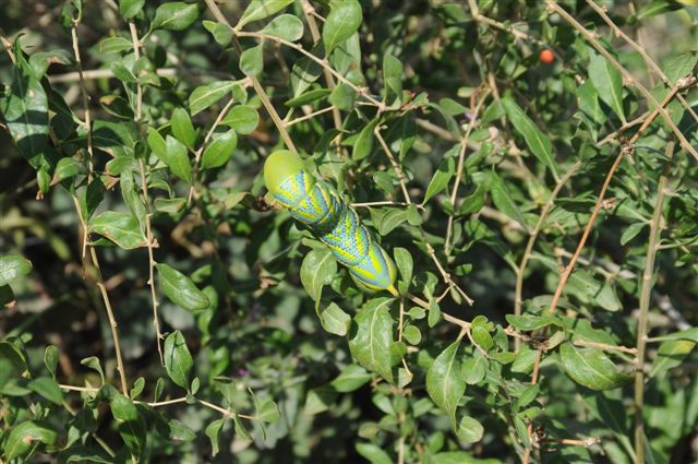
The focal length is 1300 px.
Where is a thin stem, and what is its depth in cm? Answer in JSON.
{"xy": [145, 204], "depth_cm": 59.3}
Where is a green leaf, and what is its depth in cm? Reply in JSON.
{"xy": [446, 381], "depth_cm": 58.1}
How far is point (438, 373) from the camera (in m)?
0.58
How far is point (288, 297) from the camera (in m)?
0.77
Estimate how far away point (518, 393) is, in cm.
59.7
